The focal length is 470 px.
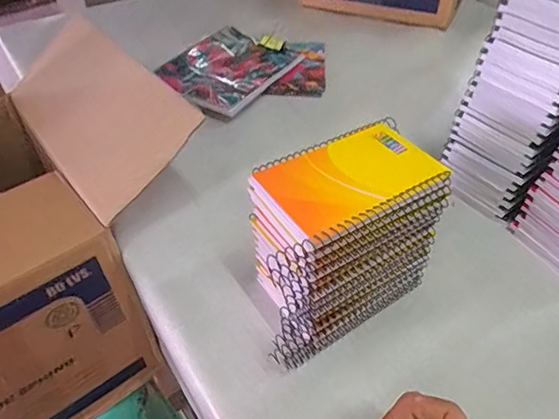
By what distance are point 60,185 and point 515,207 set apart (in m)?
0.482

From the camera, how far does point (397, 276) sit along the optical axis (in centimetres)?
40.6

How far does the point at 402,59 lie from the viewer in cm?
72.0

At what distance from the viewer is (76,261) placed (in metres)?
0.430

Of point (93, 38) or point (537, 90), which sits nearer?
point (537, 90)

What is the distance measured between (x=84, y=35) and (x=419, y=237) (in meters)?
0.427

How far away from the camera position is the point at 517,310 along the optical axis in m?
0.432

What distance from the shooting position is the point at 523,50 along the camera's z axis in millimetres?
411

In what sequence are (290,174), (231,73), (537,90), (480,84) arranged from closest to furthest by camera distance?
(290,174) < (537,90) < (480,84) < (231,73)

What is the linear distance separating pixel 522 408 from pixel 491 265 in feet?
0.446

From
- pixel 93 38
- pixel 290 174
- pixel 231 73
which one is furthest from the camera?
pixel 231 73

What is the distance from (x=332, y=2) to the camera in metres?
0.797

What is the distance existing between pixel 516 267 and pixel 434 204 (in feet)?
0.526

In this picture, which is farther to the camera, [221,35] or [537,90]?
[221,35]

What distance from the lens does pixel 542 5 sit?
38.7 cm

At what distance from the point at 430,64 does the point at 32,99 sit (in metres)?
0.550

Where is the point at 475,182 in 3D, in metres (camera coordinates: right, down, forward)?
(0.209, -0.029, 0.506)

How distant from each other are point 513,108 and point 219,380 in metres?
0.356

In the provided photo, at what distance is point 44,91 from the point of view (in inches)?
21.93

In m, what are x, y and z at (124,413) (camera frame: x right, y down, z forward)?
(-0.201, 0.264, 0.613)

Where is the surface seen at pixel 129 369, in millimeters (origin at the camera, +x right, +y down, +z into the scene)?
(-187, 200, 591)

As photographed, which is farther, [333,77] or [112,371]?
[333,77]

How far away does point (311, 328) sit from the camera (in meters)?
0.377
